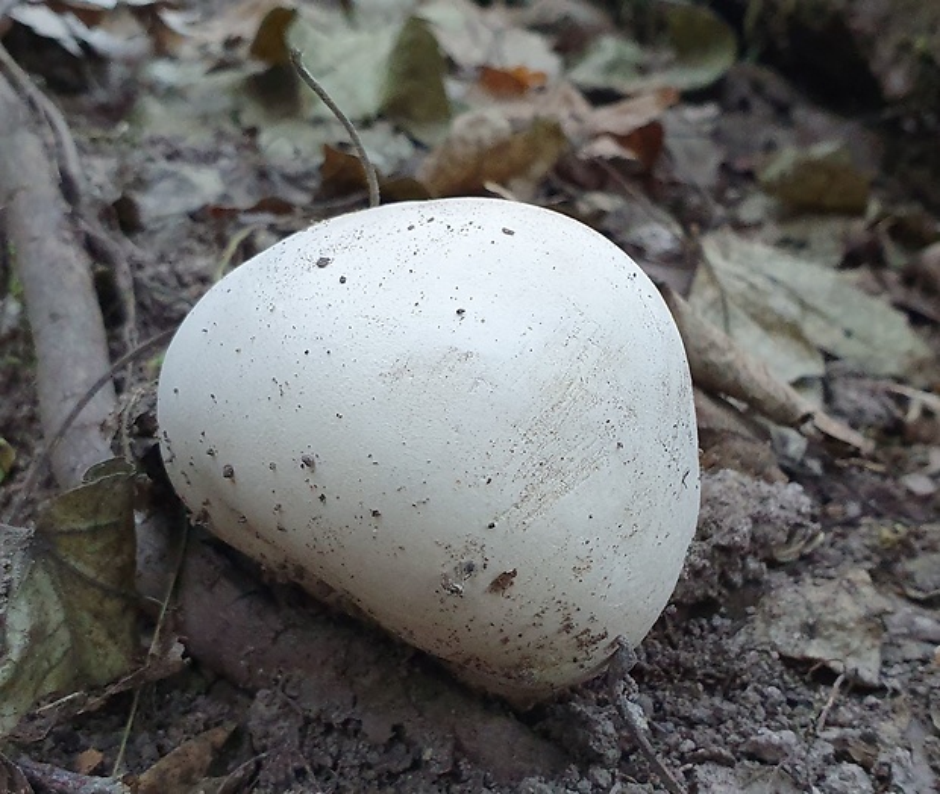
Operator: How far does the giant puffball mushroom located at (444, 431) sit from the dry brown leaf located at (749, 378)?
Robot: approx. 159 millimeters
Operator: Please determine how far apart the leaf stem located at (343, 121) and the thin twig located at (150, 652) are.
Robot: approx. 155 millimeters
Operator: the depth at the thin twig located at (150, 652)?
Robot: approx. 415 millimeters
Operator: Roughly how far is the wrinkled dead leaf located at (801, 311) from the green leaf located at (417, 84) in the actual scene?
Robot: approx. 184 millimeters
